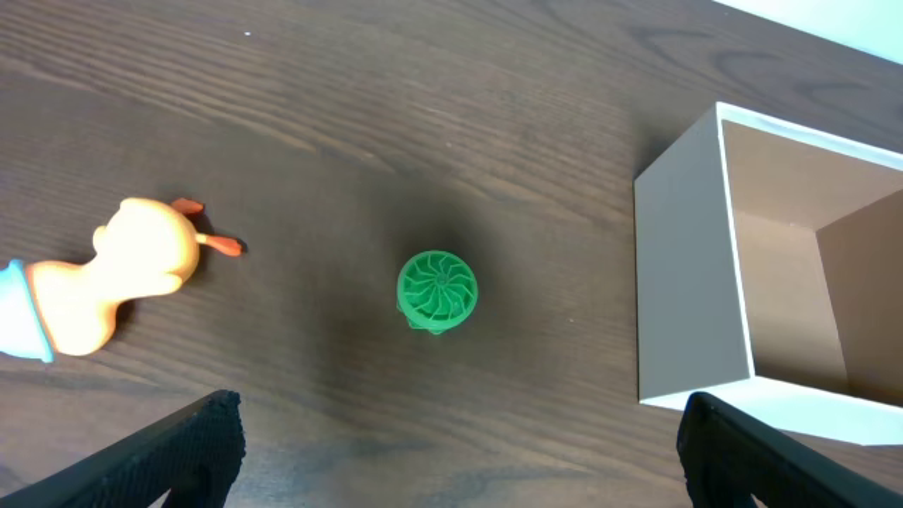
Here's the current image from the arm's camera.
A sideways reach starts at the green round toy at pixel (x=438, y=281) and ends at the yellow duck toy at pixel (x=143, y=265). Which image direction is that, left or right?
Answer: left
Of the two sideways gaps around the box at pixel (x=769, y=196), is the gap to the left border the smaller one?
Answer: no
If the image were mirrored left-to-right, which side would the green round toy at pixel (x=438, y=281) be on relative to the yellow duck toy at pixel (x=143, y=265), left or right?
Answer: left
